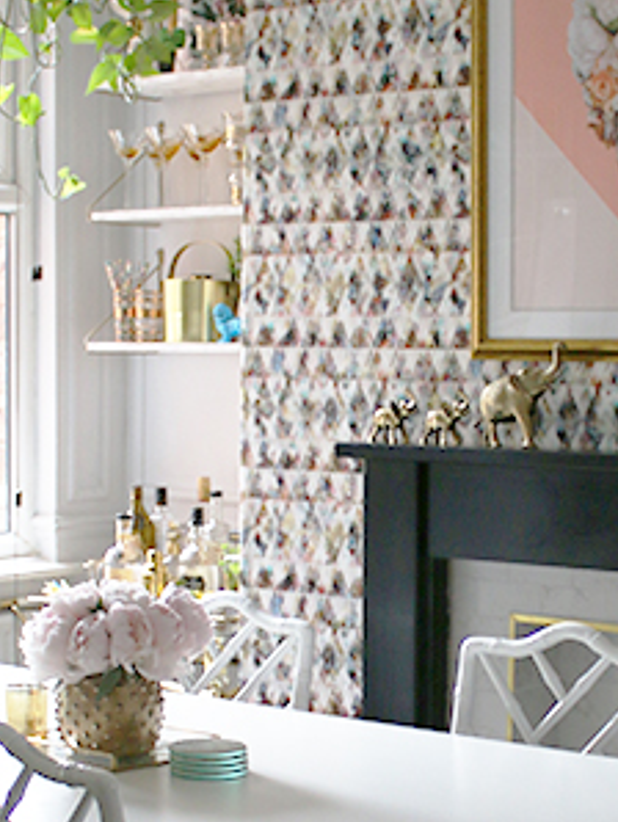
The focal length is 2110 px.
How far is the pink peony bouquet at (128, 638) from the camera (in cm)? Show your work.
Edge pixels: (21, 634), (211, 631)
True span ≈ 28.7 cm
Span in pixels = √((211 − 21)² + (634 − 631)²) = 190 px
Depth = focal length × true span ÷ span in pixels = 2110 × 28.7 ÷ 190 = 318.7 cm
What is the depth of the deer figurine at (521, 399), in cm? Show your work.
Edge pixels: (557, 340), (522, 448)
True span ≈ 24.2 cm
Span in pixels = √((557 − 522)² + (448 − 340)²) = 114 px
Depth = focal length × true span ÷ span in pixels = 2110 × 24.2 ÷ 114 = 447.9 cm
